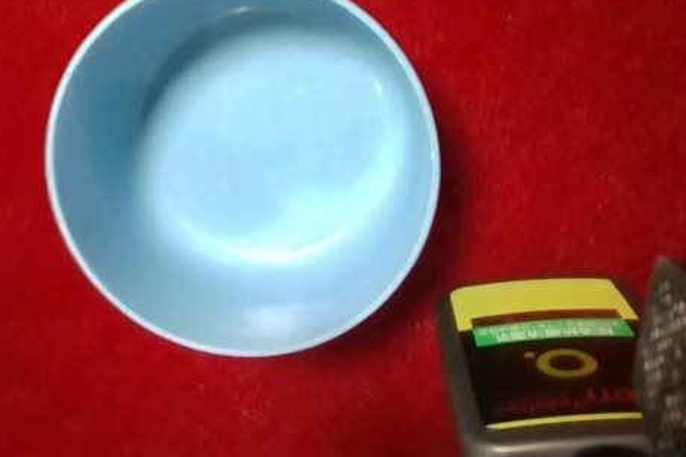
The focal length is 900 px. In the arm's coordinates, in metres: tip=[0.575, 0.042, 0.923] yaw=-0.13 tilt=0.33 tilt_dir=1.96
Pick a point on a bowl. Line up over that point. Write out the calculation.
Bowl: pixel (244, 160)
Going straight down, the gripper lands at: (346, 134)
Offset right in the picture: about -0.034 m
Offset up in the picture: about -0.010 m
Picture right, in the arm's axes = (cos(yaw), sin(yaw)) = (cos(-0.13), sin(-0.13)) = (0.992, -0.130)
Picture up, in the arm's axes = (-sin(yaw), cos(yaw)) = (0.130, 0.992)
Move = offset right * picture right + offset up * picture up = -0.034 * (0.992, -0.130) + (-0.010) * (0.130, 0.992) = (-0.035, -0.005) m
New position = tip + move = (0.575, 0.042) + (-0.035, -0.005) = (0.540, 0.037) m
Distance to move = sqrt((-0.035)^2 + (-0.005)^2) = 0.035 m
Lined up before the move (within 0.02 m)? 0.035 >= 0.02, so no
